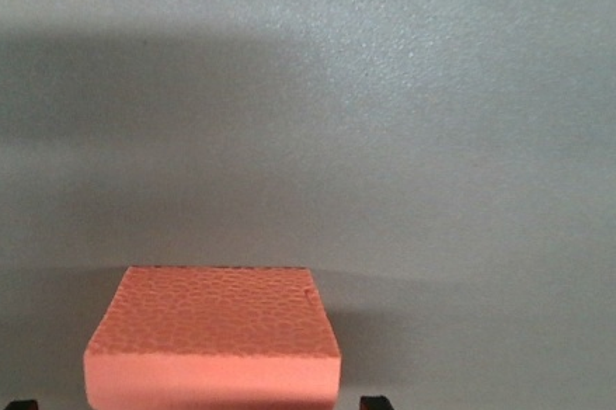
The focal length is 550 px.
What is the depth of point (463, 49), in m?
0.161
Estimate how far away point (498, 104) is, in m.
0.165
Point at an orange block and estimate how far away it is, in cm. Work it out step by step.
Position in the image: (213, 361)
Opposite edges: (94, 408), (331, 408)
Span in pixels = 331 − 94 = 237 px
True span ≈ 5.5 cm
Distance = focal length × true span ÷ span in pixels = 550 × 5.5 ÷ 237 = 12.8 cm
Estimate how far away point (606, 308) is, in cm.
18.3
